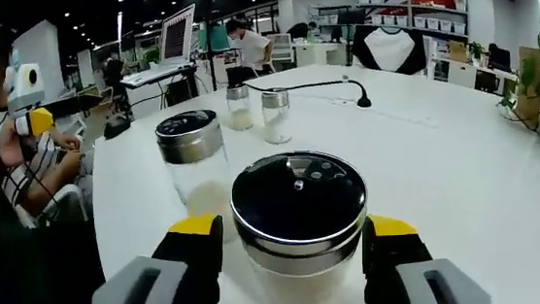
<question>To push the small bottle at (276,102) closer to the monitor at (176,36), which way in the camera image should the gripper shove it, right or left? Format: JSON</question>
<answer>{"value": "left"}</answer>
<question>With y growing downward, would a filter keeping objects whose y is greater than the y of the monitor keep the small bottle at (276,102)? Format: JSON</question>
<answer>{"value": "yes"}</answer>
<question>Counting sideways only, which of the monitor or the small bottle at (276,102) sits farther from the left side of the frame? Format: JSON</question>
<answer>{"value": "the small bottle"}</answer>
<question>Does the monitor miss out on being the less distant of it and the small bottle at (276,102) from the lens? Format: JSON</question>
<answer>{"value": "yes"}</answer>
